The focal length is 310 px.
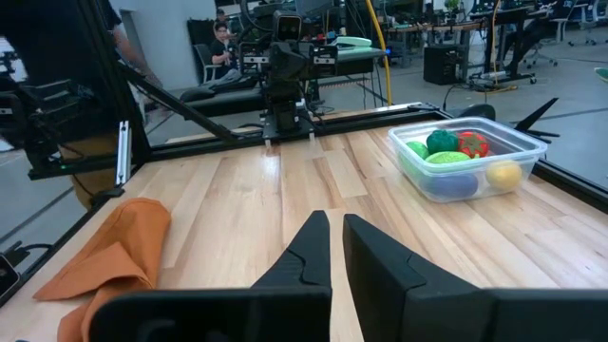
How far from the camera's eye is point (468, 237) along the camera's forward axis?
363 mm

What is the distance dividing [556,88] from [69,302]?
4.63 m

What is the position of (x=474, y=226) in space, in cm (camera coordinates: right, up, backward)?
(21.4, -6.5, -37.9)

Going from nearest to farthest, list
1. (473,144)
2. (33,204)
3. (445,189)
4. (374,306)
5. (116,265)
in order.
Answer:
(374,306) < (116,265) < (445,189) < (473,144) < (33,204)

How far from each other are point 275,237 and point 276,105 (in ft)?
1.35

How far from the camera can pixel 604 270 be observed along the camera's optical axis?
0.30 metres

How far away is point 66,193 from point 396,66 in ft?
17.56

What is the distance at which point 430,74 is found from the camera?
179.53 inches

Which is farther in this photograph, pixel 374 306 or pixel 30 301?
pixel 30 301

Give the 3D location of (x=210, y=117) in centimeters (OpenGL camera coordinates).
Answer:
(-32.0, 19.8, -108.3)

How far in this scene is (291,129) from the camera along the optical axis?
762 millimetres

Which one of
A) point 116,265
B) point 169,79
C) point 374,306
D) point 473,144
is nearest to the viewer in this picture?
point 374,306

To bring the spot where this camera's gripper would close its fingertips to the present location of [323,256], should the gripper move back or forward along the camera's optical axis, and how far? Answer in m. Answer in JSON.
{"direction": "back", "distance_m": 0.035}

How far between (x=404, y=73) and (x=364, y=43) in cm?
479.3

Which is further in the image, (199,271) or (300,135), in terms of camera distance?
(300,135)

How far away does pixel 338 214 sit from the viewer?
0.44 metres

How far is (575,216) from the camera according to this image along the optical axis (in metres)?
0.37

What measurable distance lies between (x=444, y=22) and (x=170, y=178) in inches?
183.59

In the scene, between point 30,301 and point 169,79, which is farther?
point 169,79

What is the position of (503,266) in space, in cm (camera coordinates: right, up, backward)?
(20.9, -9.6, -31.7)

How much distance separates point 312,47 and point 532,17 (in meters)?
4.61

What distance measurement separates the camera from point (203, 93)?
3.573ft

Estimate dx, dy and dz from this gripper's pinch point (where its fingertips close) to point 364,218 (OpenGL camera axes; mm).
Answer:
(76, -43, -317)

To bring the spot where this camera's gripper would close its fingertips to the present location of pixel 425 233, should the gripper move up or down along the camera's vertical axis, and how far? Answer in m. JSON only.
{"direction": "down", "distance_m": 0.055}

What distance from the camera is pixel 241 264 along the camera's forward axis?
374 mm

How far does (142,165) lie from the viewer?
0.75 metres

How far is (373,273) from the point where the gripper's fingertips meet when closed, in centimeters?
3.8
